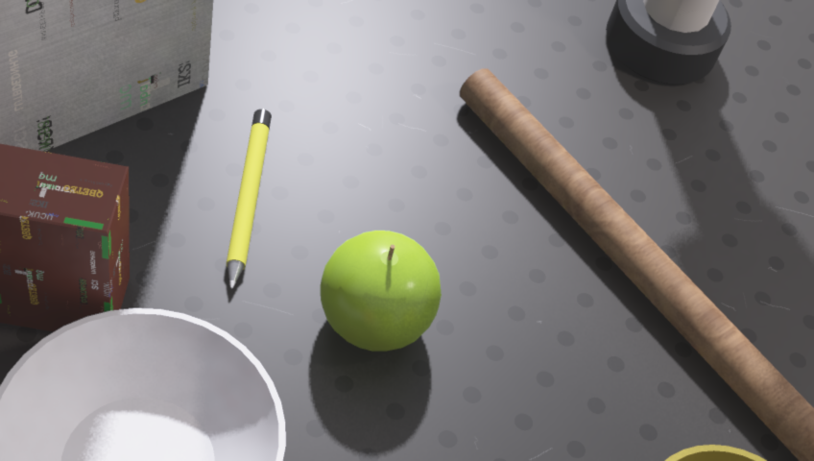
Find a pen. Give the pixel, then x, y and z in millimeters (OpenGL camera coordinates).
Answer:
(248, 195), at (-89, 20, -698)

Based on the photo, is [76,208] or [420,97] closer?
[76,208]

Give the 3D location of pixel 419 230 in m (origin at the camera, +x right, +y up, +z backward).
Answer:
(0.007, 0.000, -0.717)

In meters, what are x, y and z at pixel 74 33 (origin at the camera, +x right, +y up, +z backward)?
(-0.173, 0.103, -0.651)

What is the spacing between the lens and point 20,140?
686 mm

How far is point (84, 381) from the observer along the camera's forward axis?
0.609m

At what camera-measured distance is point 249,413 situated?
1.988ft

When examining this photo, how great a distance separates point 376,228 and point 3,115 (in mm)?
211

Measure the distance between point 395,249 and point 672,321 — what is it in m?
0.170

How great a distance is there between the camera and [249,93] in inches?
29.88

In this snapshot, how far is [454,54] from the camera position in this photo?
81.0 centimetres

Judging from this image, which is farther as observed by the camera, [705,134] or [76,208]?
[705,134]

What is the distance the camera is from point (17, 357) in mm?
626

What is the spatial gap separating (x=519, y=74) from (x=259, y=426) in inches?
12.60

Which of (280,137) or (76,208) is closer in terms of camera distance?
(76,208)

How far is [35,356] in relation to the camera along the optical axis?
588 millimetres

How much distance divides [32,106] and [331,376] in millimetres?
217

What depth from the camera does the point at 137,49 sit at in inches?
27.25
